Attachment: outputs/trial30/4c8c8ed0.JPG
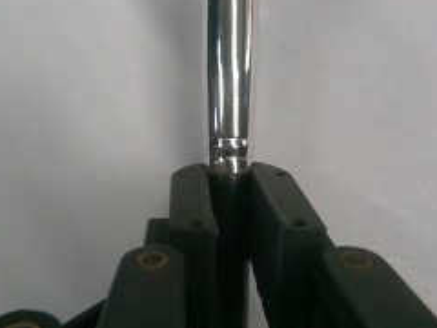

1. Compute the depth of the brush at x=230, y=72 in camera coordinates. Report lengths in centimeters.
9.1
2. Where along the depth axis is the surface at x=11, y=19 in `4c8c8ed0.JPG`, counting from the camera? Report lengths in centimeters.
13.9
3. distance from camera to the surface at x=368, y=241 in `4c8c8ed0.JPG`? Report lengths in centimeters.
12.9
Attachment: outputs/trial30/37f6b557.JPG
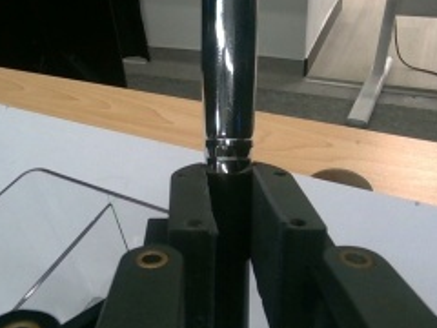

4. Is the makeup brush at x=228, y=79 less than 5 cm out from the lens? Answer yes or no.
No
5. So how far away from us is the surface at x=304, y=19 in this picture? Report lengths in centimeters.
167.2
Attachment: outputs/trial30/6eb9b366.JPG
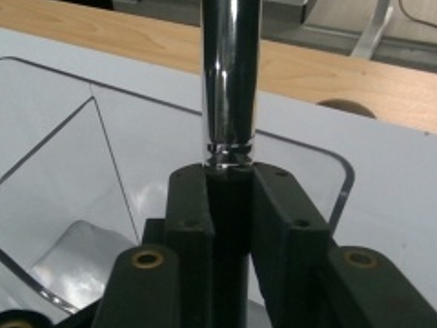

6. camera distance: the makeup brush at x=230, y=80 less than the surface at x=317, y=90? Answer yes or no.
Yes
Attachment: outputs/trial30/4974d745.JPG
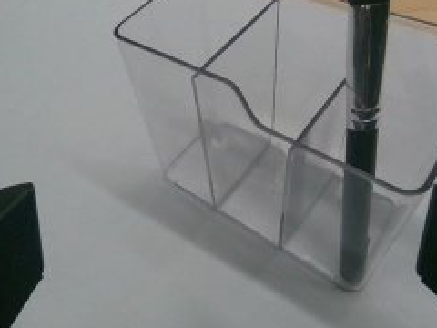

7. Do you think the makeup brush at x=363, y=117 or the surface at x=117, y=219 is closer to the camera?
makeup brush at x=363, y=117
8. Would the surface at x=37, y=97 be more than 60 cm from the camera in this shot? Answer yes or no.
No
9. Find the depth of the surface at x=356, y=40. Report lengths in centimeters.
14.6
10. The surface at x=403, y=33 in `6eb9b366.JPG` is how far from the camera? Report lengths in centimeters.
167.9
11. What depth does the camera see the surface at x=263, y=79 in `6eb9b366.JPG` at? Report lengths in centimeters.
33.4
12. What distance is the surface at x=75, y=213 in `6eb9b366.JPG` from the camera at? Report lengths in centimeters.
14.2
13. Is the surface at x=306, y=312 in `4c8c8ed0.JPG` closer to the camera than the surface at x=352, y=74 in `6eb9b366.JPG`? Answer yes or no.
Yes
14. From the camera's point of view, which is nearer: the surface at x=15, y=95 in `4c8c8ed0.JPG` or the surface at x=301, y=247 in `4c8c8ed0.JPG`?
surface at x=301, y=247 in `4c8c8ed0.JPG`
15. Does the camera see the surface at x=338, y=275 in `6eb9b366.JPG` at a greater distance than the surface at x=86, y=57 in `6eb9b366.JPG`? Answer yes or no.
No
